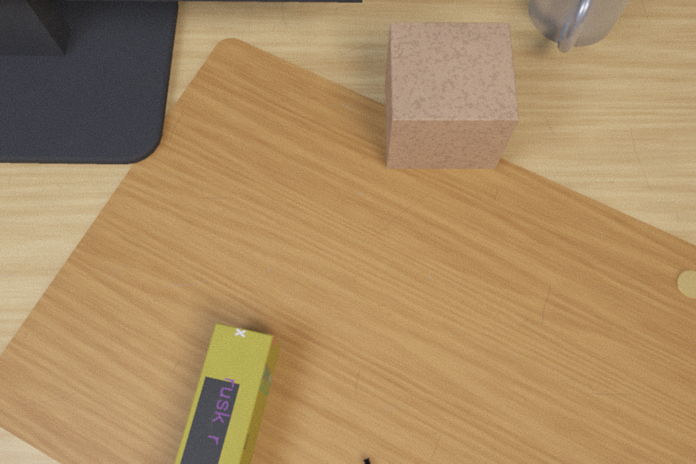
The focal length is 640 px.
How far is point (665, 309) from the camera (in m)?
0.450
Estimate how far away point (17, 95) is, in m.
0.499
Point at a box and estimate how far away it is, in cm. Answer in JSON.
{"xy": [449, 95], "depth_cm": 42.1}
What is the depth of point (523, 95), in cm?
51.1
